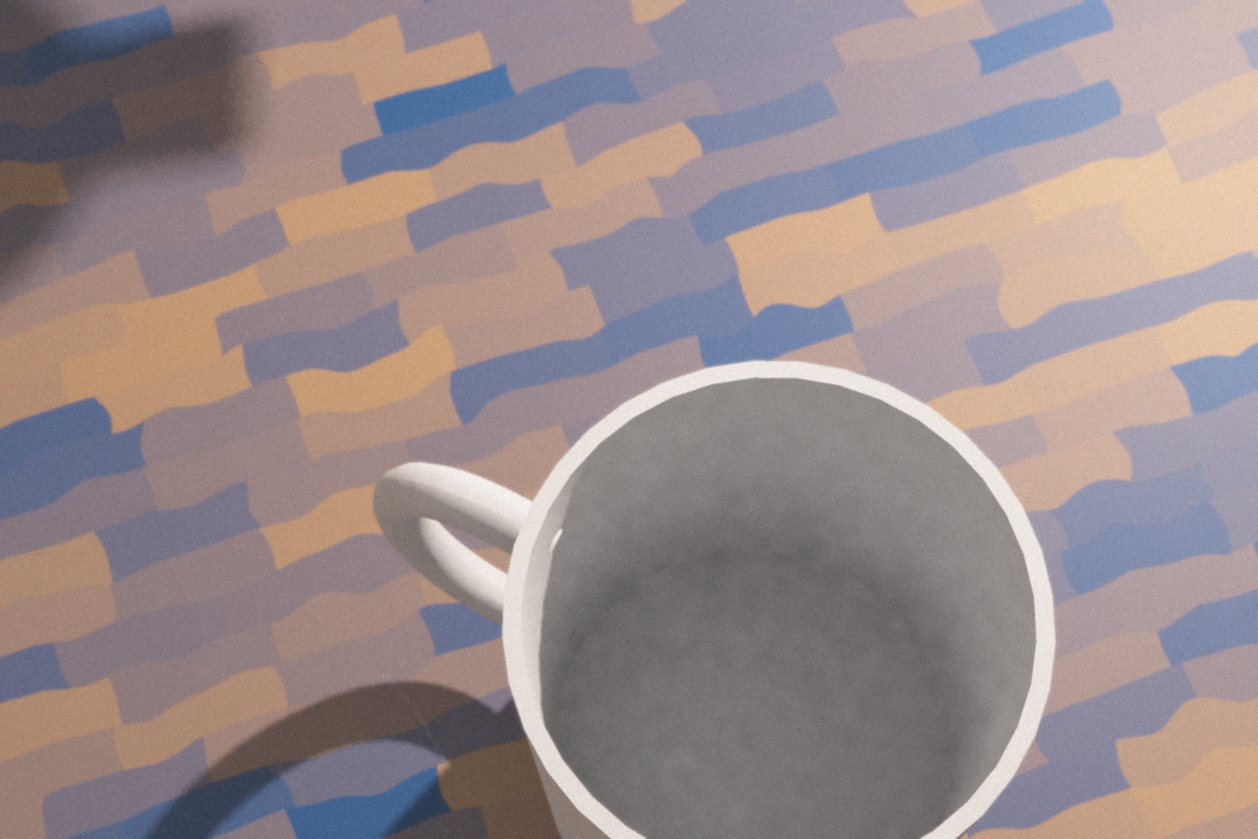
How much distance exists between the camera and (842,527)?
1.324 ft

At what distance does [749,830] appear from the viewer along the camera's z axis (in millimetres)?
412

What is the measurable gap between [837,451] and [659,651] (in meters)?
0.081

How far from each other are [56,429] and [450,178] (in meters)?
0.108

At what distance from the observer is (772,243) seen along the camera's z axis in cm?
46.3

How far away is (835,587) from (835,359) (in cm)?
5.5

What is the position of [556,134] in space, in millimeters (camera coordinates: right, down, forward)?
(-17, -68, 474)

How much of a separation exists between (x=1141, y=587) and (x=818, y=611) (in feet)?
0.234

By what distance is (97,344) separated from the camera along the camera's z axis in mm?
457

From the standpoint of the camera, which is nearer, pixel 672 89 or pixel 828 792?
pixel 828 792

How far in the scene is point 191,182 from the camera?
471 mm

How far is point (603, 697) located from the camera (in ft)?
1.384

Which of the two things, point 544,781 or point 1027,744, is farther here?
point 544,781

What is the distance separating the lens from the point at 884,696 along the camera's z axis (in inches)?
16.57

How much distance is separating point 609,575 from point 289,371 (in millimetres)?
97

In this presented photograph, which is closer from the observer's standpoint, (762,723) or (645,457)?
(645,457)

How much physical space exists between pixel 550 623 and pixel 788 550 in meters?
0.074

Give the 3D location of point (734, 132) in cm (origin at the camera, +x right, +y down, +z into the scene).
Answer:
(2.5, -6.9, 47.3)

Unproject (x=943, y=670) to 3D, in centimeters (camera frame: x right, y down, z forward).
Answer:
(6.6, 5.2, 41.3)

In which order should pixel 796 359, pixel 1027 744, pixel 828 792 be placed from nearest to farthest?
pixel 1027 744 → pixel 828 792 → pixel 796 359

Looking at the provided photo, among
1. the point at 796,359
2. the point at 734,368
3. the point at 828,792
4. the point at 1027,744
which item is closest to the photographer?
the point at 1027,744

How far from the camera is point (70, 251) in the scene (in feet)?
1.528

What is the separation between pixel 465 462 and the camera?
445mm
